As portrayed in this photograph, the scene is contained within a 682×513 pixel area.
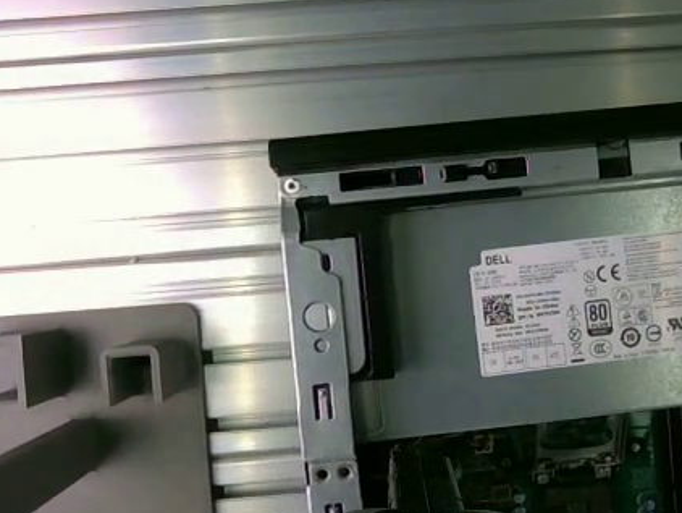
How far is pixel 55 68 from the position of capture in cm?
38.7

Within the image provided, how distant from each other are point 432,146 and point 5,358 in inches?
11.62

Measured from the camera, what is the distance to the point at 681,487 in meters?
0.34

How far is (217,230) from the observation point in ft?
1.24

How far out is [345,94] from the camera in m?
0.38

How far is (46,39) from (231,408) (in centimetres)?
24.0

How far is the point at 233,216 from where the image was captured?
1.242 feet

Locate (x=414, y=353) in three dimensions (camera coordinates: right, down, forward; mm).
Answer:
(25, 33, 214)

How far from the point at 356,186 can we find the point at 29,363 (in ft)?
0.75

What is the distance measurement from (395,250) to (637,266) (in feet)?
0.27

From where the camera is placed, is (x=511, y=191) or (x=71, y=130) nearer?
(x=511, y=191)

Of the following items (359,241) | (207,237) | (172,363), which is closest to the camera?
(359,241)

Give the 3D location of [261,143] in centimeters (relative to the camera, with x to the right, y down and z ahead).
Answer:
(-4.6, -6.5, 37.8)

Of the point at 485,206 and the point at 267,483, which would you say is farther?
the point at 267,483

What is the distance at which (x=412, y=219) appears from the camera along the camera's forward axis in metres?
0.21

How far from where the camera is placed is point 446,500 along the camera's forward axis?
0.14 m

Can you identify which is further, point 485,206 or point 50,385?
point 50,385

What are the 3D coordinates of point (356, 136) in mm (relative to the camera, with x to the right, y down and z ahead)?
(5, -38, 207)

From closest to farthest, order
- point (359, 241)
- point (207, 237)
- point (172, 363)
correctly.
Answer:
1. point (359, 241)
2. point (172, 363)
3. point (207, 237)

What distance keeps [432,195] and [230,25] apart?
228 mm

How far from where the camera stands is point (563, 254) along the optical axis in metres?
0.21

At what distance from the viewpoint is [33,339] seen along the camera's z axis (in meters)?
0.35

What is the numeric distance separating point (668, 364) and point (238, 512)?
263 millimetres
